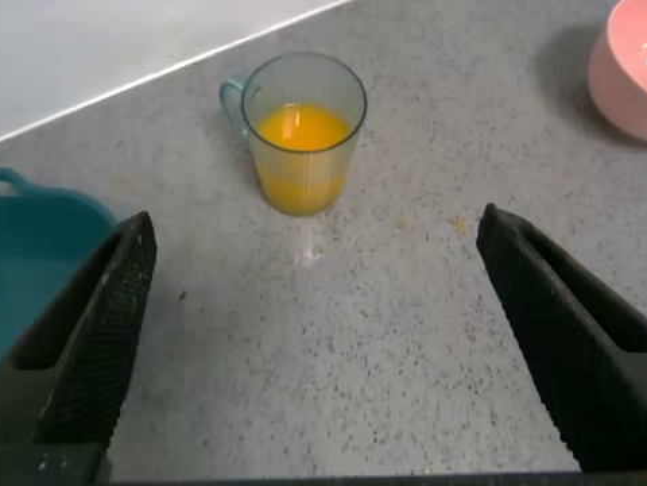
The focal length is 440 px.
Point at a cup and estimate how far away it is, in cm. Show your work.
Location: (306, 80)
Edge pixels: (254, 154), (366, 101)
Size in pixels = √((366 − 254)² + (154 − 101)²) = 124 px
Actual size ≈ 8.2 cm
Distance = focal length × actual size ÷ size in pixels = 440 × 8.2 ÷ 124 = 29.1 cm
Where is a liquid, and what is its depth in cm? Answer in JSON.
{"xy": [302, 177], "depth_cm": 30.1}
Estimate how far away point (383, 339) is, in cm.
33.3
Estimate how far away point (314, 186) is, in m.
0.317
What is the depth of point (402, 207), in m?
0.375
